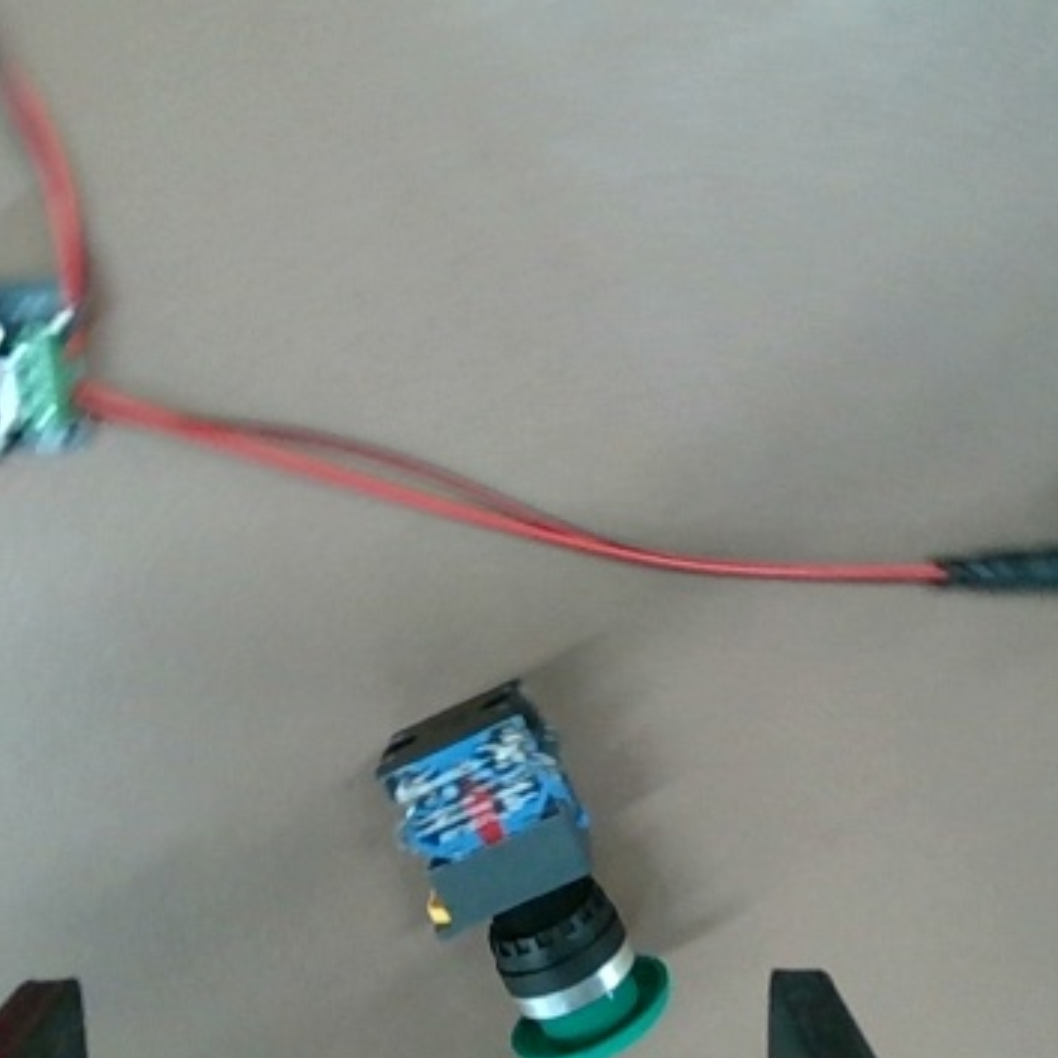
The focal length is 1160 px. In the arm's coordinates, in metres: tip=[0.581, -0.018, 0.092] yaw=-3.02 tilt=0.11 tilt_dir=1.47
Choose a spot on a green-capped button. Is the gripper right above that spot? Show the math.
Green-capped button: at (515, 865)
Spot straight below the gripper: (467, 790)
Error right in the picture ≈ 0.009 m
Error up in the picture ≈ -0.016 m
Picture right, in the arm's axes = (cos(yaw), sin(yaw)) = (cos(-3.02), sin(-3.02)) = (-0.993, -0.121)
Picture up, in the arm's axes = (-sin(yaw), cos(yaw)) = (0.121, -0.993)
Move = error right × picture right + error up × picture up = 0.009 × (-0.993, -0.121) + (-0.016) × (0.121, -0.993) = (-0.011, 0.015) m
Goal = tip + move = (0.581, -0.018) + (-0.011, 0.015) = (0.570, -0.003) m
Distance to move = √((-0.011)² + 0.015²) = 0.019 m
Lined up (within 0.02 m)? 0.019 < 0.02, so yes
